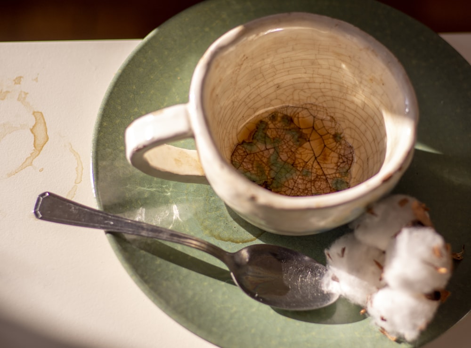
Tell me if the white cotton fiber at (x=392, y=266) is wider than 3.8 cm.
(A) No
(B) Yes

B

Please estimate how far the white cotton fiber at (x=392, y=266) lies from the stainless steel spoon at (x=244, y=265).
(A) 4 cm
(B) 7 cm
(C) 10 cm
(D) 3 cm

B

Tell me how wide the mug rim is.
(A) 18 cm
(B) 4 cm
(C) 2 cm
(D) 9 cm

D

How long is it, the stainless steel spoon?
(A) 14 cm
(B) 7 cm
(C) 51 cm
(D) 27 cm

A

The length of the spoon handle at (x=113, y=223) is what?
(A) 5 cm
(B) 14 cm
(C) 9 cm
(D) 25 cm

C

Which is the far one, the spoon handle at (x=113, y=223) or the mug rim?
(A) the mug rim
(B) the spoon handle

B

